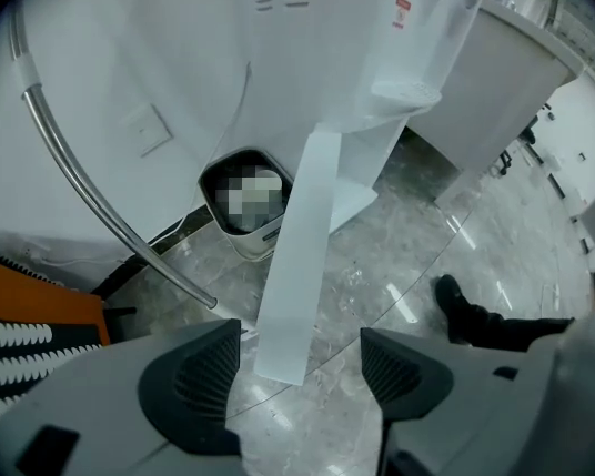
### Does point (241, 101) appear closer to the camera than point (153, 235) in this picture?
yes

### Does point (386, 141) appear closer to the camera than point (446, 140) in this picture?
yes

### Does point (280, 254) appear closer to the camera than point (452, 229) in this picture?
yes

